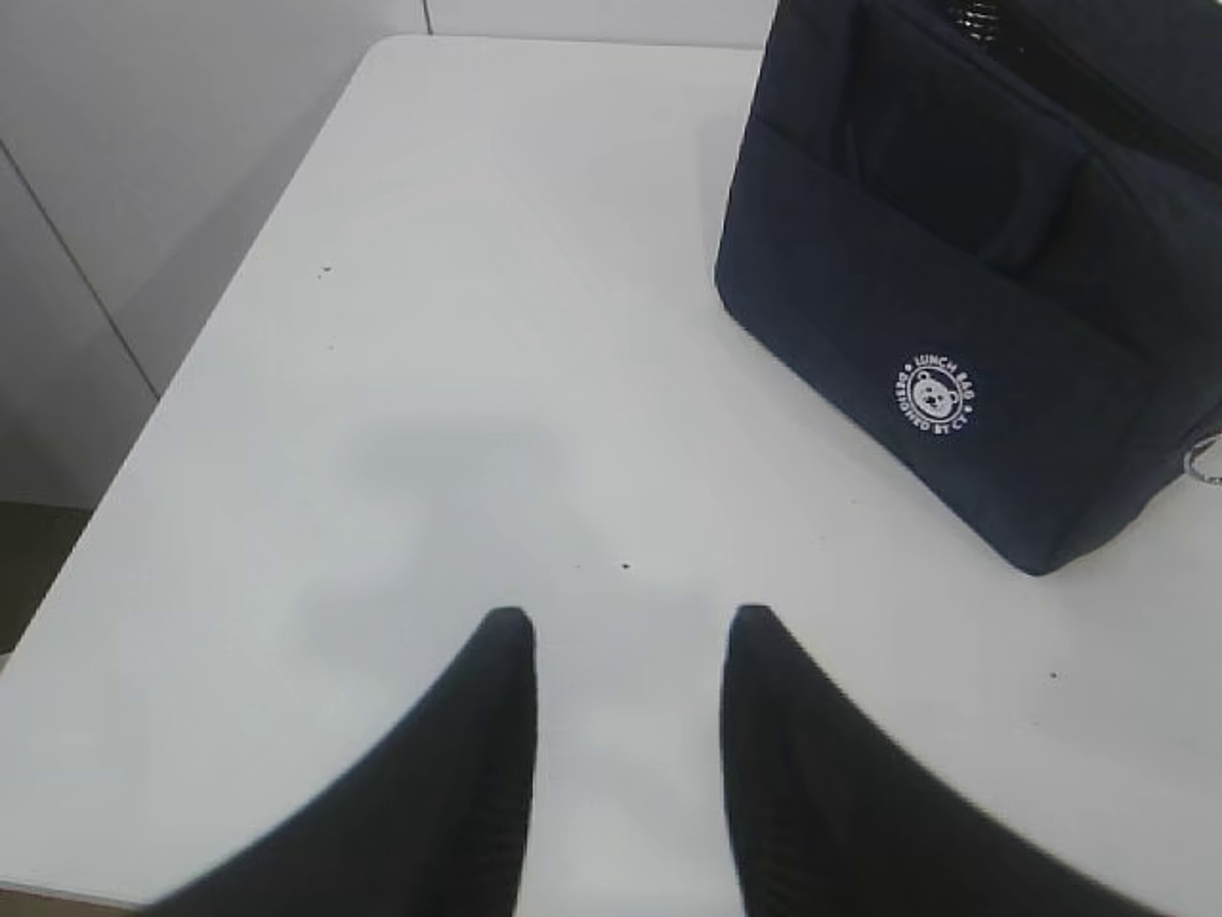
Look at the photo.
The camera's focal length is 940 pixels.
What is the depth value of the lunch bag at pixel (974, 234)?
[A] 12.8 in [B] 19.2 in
A
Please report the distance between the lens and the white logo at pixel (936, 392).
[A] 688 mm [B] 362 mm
B
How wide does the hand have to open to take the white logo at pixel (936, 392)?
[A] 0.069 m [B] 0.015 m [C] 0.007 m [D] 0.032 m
D
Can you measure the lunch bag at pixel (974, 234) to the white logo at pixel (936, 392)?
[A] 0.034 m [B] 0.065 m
B
